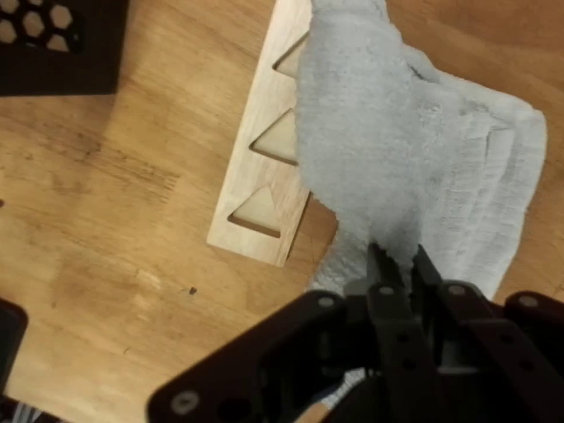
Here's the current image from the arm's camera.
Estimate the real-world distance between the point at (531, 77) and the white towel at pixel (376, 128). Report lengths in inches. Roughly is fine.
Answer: Approximately 6 inches.
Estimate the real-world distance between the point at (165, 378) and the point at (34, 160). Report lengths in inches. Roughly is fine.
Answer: Approximately 7 inches.
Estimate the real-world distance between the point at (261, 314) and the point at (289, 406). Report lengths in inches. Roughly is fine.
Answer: Approximately 8 inches.
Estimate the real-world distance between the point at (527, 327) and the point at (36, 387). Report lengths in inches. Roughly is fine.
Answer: Approximately 14 inches.
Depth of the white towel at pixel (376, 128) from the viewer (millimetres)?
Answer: 154 millimetres or so.
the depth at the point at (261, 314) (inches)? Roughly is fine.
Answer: I'd say 12 inches.
